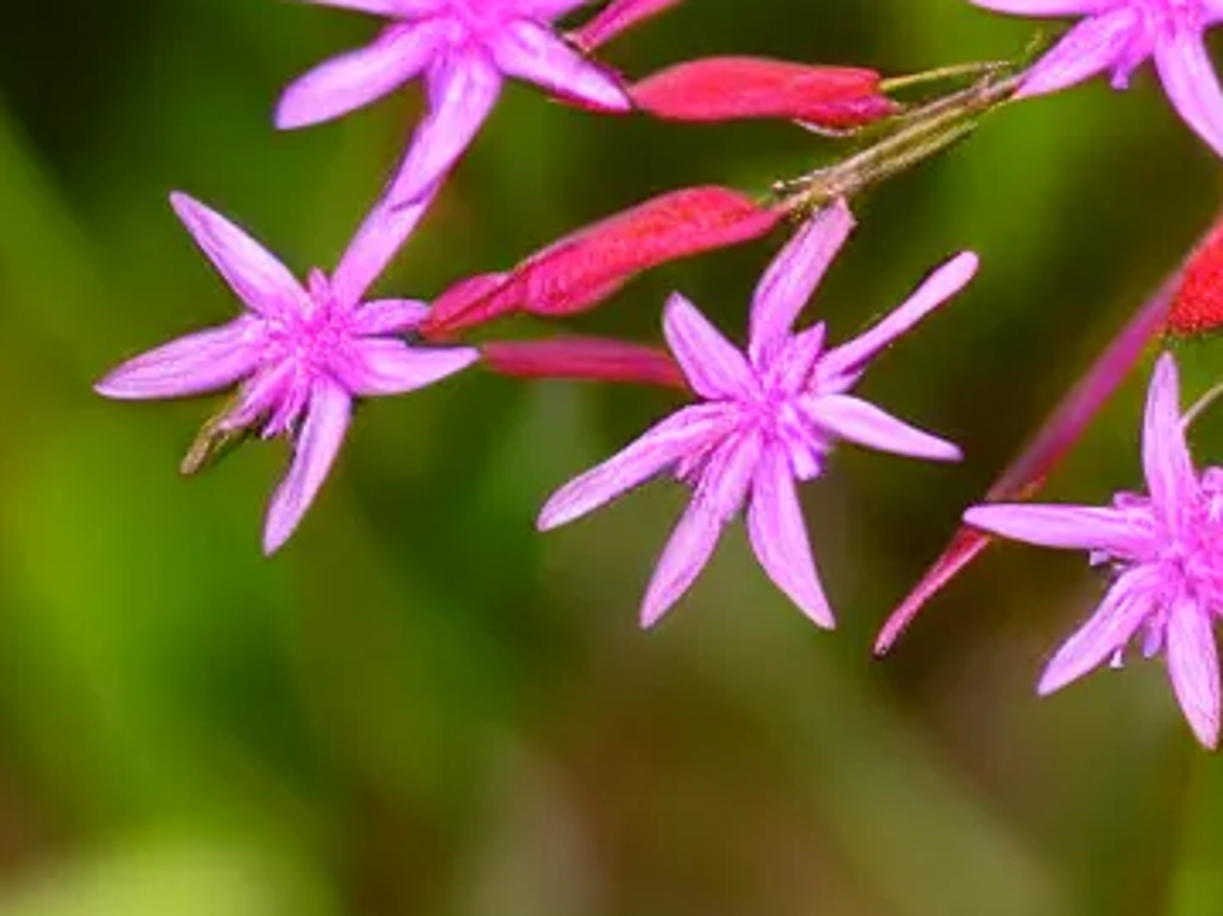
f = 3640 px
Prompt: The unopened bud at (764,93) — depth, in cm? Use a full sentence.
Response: The range from the camera to the unopened bud at (764,93) is 15.7 cm.

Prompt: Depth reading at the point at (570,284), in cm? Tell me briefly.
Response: The camera depth at the point at (570,284) is 16.0 cm.

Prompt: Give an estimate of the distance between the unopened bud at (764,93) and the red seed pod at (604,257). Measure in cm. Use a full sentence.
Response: The distance of the unopened bud at (764,93) from the red seed pod at (604,257) is about 1.1 cm.

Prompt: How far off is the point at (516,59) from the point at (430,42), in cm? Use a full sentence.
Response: The Euclidean distance from the point at (430,42) to the point at (516,59) measures 0.5 cm.

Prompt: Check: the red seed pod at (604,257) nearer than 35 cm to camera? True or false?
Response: true

